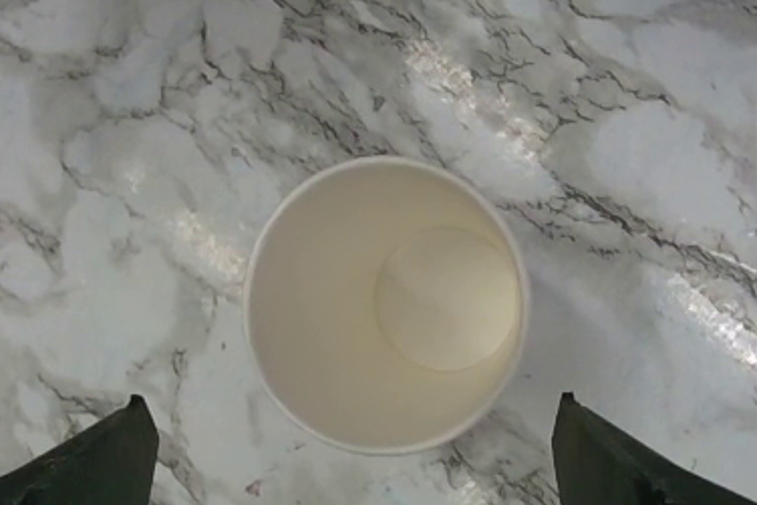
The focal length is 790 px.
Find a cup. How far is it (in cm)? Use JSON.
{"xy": [385, 282], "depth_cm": 34.7}
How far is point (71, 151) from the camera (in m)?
0.386
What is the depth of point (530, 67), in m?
0.327
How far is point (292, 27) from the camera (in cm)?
35.3
